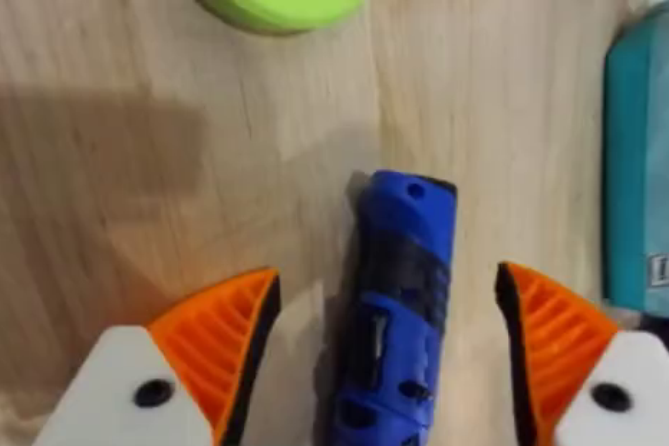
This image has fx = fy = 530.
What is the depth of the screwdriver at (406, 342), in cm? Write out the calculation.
Physical size ≈ 4.1 cm
Opposite edges: (345, 334), (441, 347)
Size in pixels = sqrt((441 - 345)^2 + (347 - 334)^2) = 97 px
Depth = focal length * physical size / size in pixels = 530 * 4.1 / 97 = 22.4 cm
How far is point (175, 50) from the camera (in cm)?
16.0
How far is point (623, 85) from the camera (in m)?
0.338
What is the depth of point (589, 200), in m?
0.372
